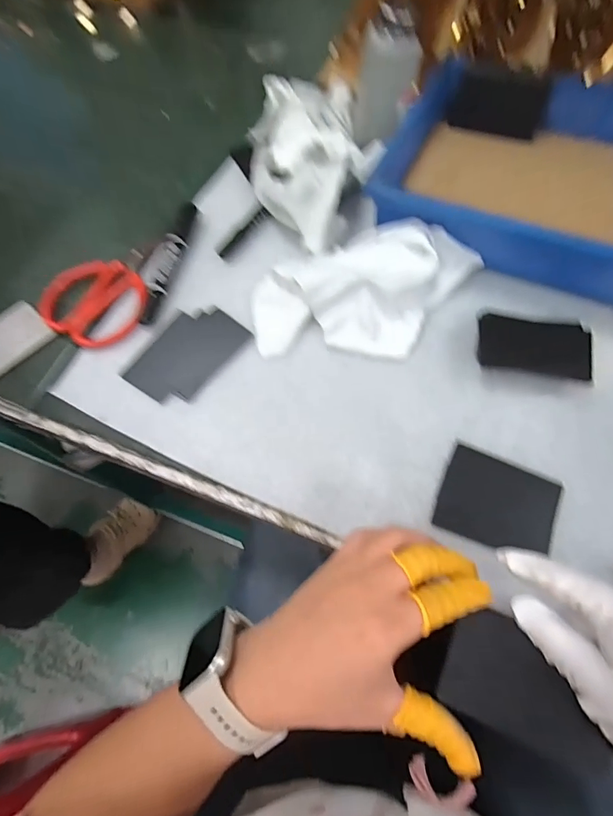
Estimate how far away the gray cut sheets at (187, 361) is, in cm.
39.5
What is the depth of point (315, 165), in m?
0.422
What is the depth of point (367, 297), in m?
0.367
